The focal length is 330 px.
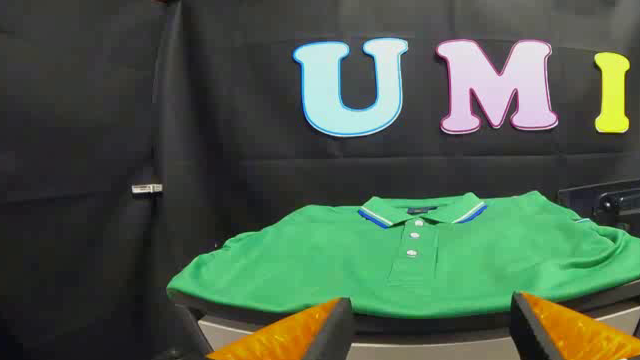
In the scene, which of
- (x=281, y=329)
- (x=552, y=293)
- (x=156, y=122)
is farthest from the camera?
(x=156, y=122)

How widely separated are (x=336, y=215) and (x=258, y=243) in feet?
0.45

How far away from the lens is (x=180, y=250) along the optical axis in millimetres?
999

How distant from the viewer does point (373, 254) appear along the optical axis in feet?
0.92

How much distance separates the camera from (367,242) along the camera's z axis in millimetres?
308

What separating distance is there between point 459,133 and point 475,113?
0.08 meters

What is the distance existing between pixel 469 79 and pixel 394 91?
222mm

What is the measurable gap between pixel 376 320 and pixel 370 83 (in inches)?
31.53

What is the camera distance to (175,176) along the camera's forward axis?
987mm

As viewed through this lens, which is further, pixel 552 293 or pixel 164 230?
pixel 164 230

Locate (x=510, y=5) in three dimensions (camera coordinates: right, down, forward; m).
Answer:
(0.542, -0.635, 0.752)

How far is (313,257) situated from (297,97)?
0.73 metres

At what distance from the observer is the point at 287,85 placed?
36.41 inches

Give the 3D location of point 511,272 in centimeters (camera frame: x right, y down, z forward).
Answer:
(13.1, 7.9, 19.6)

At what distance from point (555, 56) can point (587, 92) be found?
17.1cm

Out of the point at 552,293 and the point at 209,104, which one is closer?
the point at 552,293

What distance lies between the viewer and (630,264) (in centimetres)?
14.5

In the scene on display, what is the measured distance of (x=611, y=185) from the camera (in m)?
0.39

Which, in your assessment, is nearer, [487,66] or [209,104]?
[487,66]

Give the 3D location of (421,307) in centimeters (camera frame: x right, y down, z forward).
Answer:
(5.8, 9.4, 18.7)

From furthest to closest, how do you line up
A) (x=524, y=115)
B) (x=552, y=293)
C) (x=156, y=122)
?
(x=156, y=122)
(x=524, y=115)
(x=552, y=293)

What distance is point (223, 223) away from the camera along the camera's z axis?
40.57 inches

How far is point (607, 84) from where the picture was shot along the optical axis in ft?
2.29
